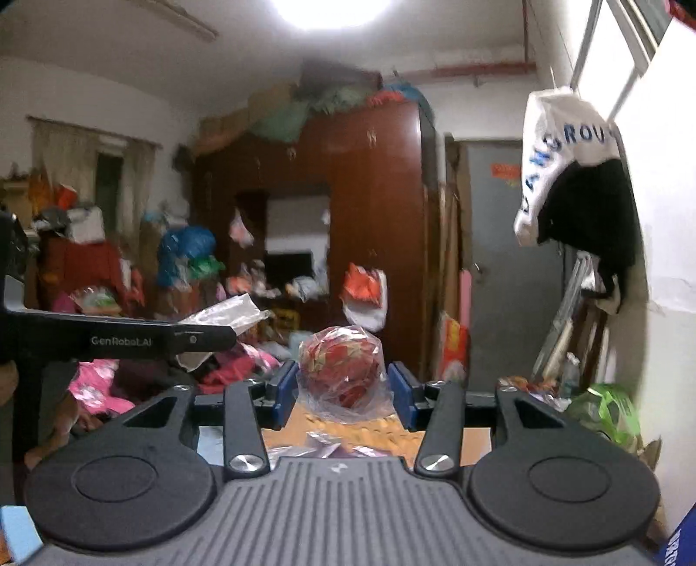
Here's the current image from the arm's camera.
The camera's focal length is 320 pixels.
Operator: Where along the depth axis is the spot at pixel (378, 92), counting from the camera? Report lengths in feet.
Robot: The camera's distance to the spot at pixel (378, 92) comes out to 8 feet.
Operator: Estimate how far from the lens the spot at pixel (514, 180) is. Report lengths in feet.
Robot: The image puts the spot at pixel (514, 180) at a depth of 7 feet.
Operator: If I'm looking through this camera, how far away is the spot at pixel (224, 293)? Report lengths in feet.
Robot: From the look of it, the spot at pixel (224, 293) is 10 feet from the camera.
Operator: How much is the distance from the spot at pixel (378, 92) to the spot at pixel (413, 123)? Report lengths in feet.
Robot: Straight-line distance, the spot at pixel (378, 92) to the spot at pixel (413, 123): 2 feet.
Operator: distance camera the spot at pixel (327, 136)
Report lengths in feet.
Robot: The image puts the spot at pixel (327, 136) at a depth of 8 feet.
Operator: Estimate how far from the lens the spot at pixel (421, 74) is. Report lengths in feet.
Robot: Measured from the camera, the spot at pixel (421, 74) is 8 feet away.
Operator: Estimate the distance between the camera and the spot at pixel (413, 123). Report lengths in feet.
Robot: The spot at pixel (413, 123) lies at roughly 7 feet from the camera.
